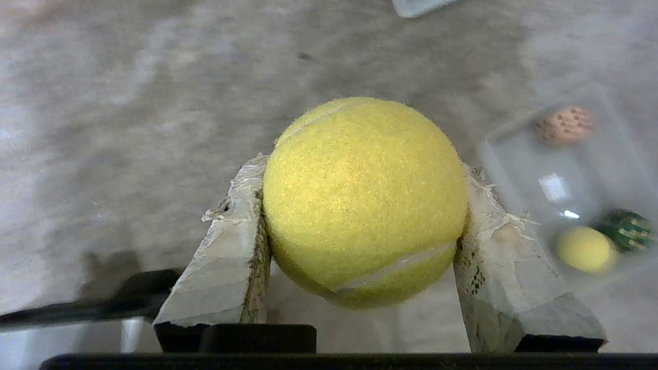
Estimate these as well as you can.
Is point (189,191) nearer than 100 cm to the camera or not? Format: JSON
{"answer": true}

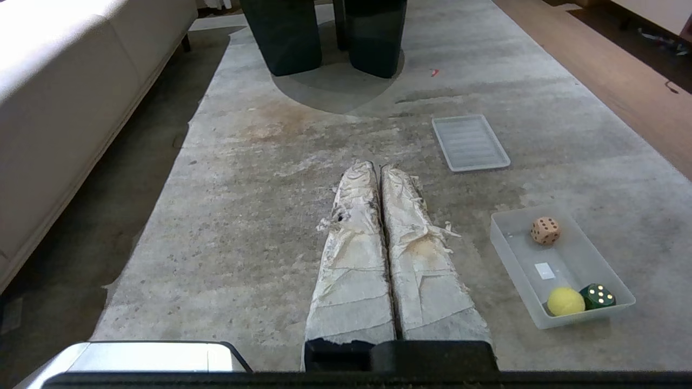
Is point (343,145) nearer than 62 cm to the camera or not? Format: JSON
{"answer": false}

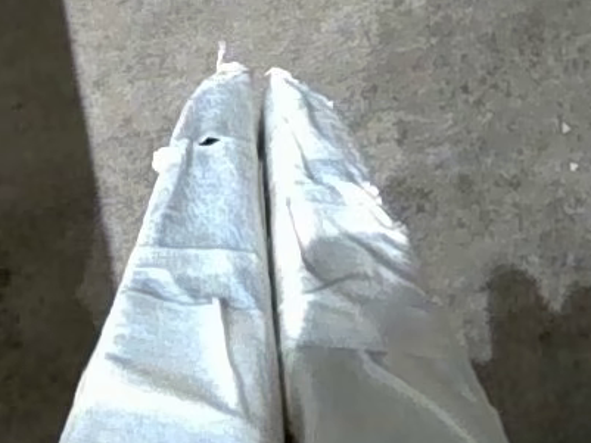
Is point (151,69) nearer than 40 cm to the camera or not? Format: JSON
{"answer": false}

